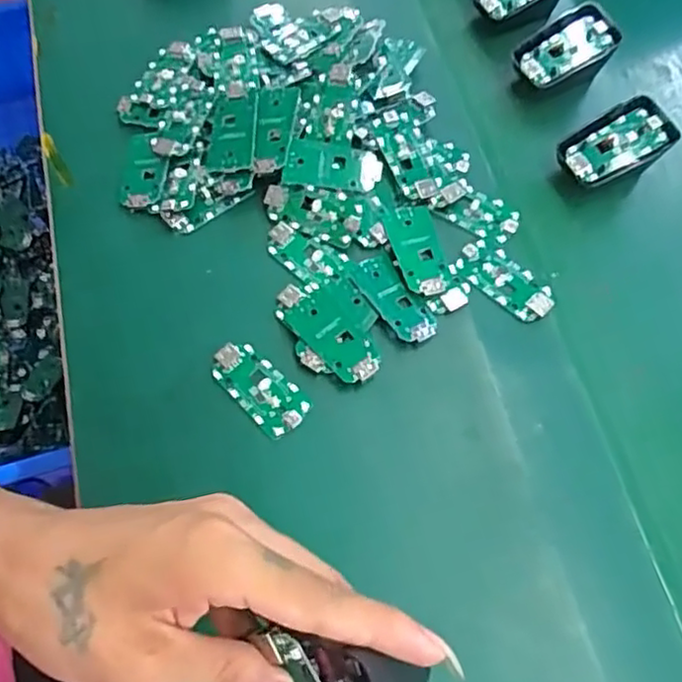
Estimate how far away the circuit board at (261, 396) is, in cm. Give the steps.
Edge pixels: (221, 347), (298, 428)
Actual span ≈ 6.6 cm
Span in pixels = √((298 − 221)² + (428 − 347)²) = 112 px
Focal length ≈ 660 px
Distance from the camera = focal length × actual span / span in pixels = 660 × 6.6 / 112 = 38.9 cm
